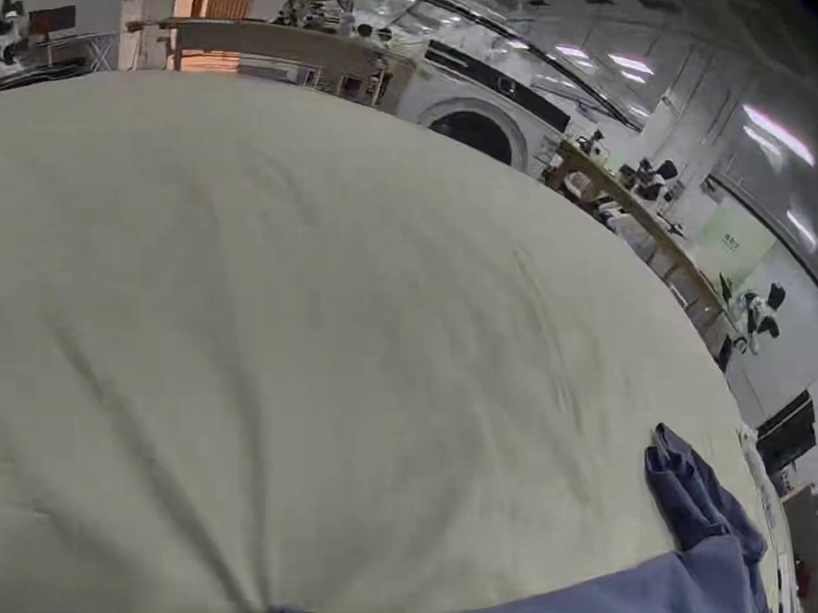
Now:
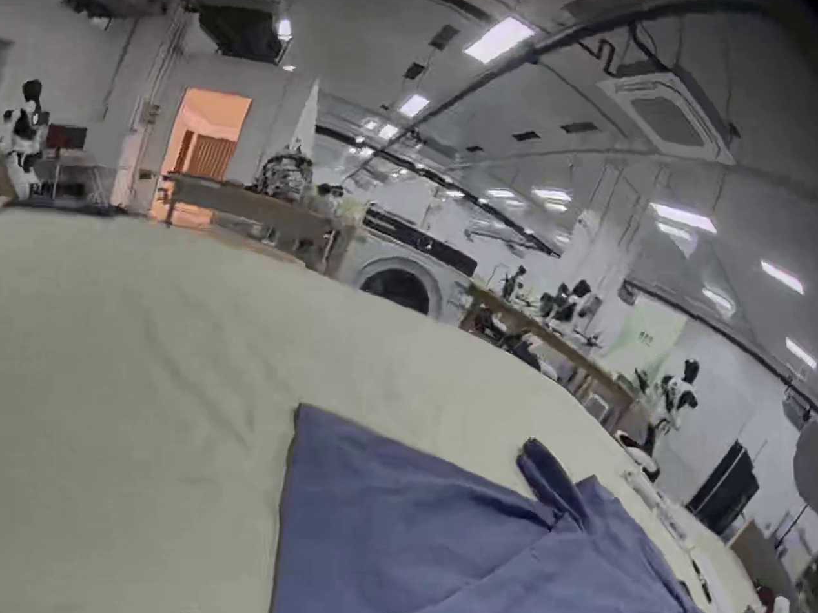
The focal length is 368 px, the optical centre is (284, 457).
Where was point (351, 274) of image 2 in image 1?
[414, 115]
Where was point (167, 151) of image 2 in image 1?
[174, 10]
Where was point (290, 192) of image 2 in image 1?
[326, 23]
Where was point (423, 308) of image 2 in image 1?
[506, 158]
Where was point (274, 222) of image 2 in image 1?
[311, 62]
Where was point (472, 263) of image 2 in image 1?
[564, 117]
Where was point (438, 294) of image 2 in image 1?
[522, 146]
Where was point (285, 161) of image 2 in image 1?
out of view
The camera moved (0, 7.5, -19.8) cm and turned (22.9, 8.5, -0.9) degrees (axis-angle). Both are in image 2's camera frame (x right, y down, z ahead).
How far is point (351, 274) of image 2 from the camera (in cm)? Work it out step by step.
In image 1: (414, 115)
Lens distortion: too large to triangulate
Depth by eye ≈ 150.6 cm
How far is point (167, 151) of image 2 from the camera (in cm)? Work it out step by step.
In image 1: (174, 10)
Lens distortion: too large to triangulate
Depth by eye ≈ 468.1 cm
